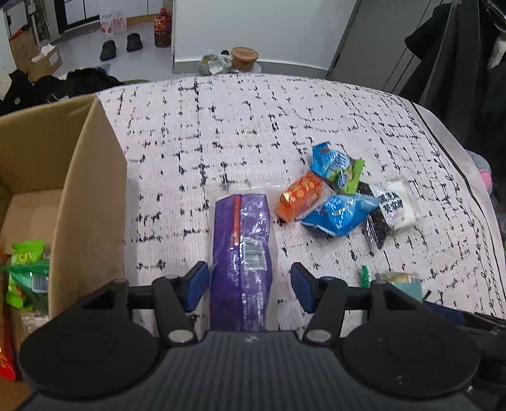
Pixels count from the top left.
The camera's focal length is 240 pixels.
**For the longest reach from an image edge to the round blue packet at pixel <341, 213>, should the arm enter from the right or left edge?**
left

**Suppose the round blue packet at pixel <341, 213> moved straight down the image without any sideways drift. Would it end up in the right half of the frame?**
yes

